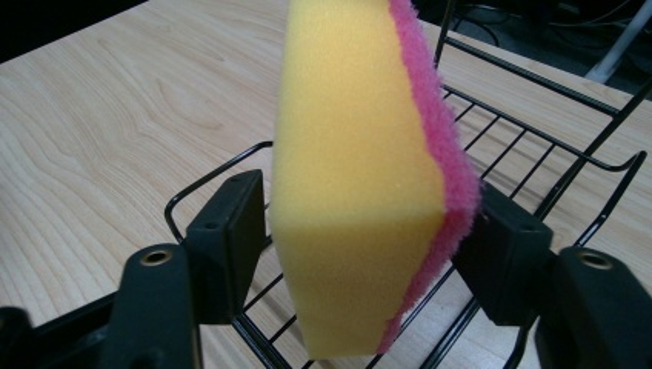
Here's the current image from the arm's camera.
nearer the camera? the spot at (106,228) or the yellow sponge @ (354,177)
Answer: The yellow sponge @ (354,177).
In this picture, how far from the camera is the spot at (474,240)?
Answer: About 8.7 cm.
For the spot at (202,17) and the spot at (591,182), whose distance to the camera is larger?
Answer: The spot at (202,17).
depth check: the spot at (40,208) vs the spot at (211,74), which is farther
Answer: The spot at (211,74).
